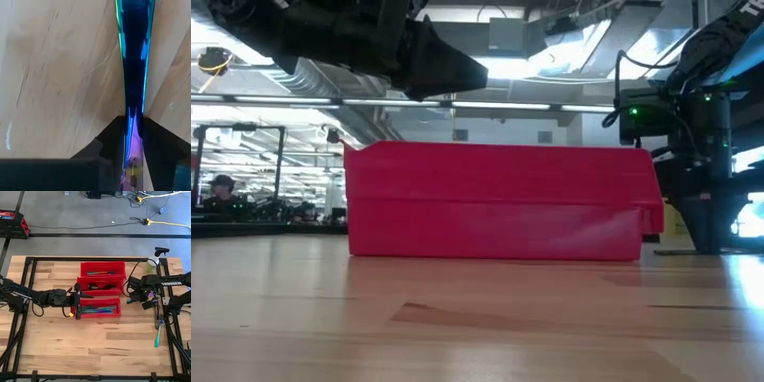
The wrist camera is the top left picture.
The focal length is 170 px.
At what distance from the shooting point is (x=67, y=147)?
0.109m

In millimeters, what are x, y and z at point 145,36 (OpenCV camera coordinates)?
(23, -27, 75)

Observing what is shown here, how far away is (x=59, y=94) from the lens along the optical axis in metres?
0.096

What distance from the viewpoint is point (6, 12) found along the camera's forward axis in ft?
0.273

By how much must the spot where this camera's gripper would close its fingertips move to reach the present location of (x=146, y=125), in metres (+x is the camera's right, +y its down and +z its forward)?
(0.003, -0.002, -0.017)

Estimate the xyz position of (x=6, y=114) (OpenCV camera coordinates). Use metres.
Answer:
(-0.050, 0.011, 0.105)

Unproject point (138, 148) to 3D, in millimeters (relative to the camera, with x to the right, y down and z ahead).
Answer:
(25, 31, 98)

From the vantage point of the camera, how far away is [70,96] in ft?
0.315

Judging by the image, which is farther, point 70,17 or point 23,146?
point 23,146

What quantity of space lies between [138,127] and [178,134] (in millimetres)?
26

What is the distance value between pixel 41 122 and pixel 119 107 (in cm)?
4.6

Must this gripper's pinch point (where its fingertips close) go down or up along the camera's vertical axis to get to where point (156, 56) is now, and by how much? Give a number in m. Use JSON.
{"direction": "up", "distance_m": 0.037}

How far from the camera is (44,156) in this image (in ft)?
0.375

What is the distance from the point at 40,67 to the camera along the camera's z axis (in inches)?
3.60

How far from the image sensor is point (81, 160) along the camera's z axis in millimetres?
36

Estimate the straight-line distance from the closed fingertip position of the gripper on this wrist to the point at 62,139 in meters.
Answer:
0.044

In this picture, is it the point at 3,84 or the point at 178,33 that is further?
the point at 3,84

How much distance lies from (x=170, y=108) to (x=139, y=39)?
42 millimetres

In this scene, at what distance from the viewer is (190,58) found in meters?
0.081

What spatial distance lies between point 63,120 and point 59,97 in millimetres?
14

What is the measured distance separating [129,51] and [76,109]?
0.043 meters

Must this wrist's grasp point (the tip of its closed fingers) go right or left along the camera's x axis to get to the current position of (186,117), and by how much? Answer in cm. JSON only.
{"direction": "right", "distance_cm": 2.8}

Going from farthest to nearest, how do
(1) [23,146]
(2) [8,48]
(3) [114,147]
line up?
(1) [23,146] → (2) [8,48] → (3) [114,147]

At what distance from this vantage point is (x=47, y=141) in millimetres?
109

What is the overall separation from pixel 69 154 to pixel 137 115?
51mm

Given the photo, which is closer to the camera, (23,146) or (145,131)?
(145,131)

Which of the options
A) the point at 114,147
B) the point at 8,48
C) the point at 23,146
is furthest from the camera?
the point at 23,146
